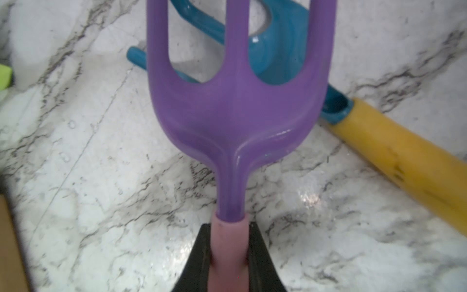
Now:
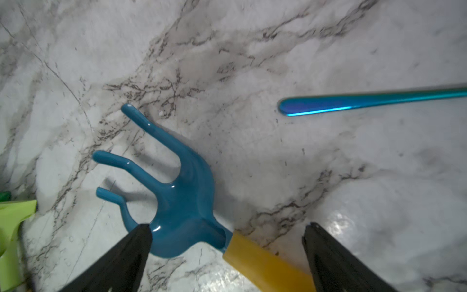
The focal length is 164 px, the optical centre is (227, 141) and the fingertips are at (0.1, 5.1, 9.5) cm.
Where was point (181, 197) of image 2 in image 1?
[271, 56]
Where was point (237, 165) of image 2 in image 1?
[339, 21]
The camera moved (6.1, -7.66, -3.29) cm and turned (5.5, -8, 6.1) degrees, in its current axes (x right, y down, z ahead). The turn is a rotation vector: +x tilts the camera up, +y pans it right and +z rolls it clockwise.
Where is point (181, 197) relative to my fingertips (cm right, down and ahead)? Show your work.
Match in image 1: (271, 56)
Lens distortion: small
Without the rotation = (271, 56) rotated by (-5.5, 8, -6.1) degrees = (285, 67)
Parallax in y = 67 - 197 = -130 px
Pixels from centre = 67 - 141 = -74 px
Depth = (focal length * move down - pixels from centre * move ahead) / parallax = (164 * (-7.66) - (-74) * (-3.29)) / (-130) = (-1256.24 - 243.46) / (-130) = -1499.7 / (-130) = 11.5 cm
Right of the camera ~ -3.2 cm
Down from the camera ~ 3.7 cm
From the fingertips = (right, down, depth) - fingertips = (-3.2, 3.7, 11.5) - (0.1, 5.1, 9.5) = (-3.3, -1.4, 2.0) cm
Between the fingers? no
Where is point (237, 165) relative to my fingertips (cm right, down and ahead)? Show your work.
Match in image 1: (339, 21)
Lens distortion: small
Without the rotation = (339, 21) rotated by (-5.5, 8, -6.1) degrees = (353, 20)
Parallax in y = 20 - 165 = -145 px
Pixels from centre = 20 - 141 = -121 px
Depth = (focal length * move down - pixels from centre * move ahead) / parallax = (164 * (-7.66) - (-121) * (-3.29)) / (-145) = (-1256.24 - 398.09) / (-145) = -1654.33 / (-145) = 11.4 cm
Right of the camera ~ 0.7 cm
Down from the camera ~ 1.5 cm
From the fingertips = (right, down, depth) - fingertips = (0.7, 1.5, 11.4) - (0.1, 5.1, 9.5) = (0.6, -3.6, 1.9) cm
Between the fingers? no
